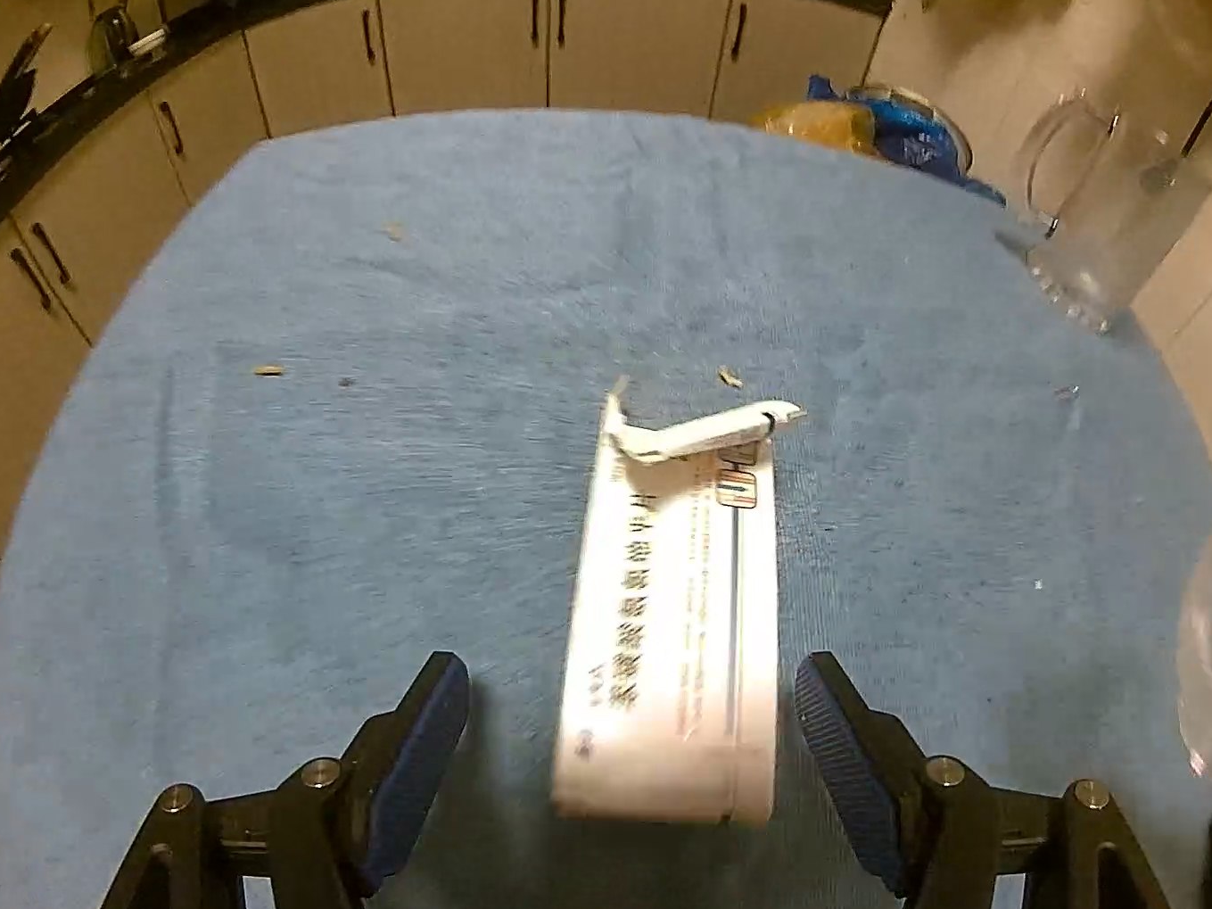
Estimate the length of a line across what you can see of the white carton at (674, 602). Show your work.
True size ≈ 5.0 cm
Endpoints: (573, 595), (777, 611)
Size in the image = sqrt((777 - 573)^2 + (611 - 595)^2) = 205 px
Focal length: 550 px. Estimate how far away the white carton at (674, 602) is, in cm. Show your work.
Distance from the camera = focal length * true size / size in the image = 550 * 5.0 / 205 = 13.4 cm
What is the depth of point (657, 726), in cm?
11.6
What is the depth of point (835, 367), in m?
0.19
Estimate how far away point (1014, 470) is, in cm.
18.1
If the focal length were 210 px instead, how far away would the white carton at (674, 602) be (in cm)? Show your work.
Distance from the camera = focal length * true size / size in the image = 210 * 5.0 / 205 = 5.1 cm
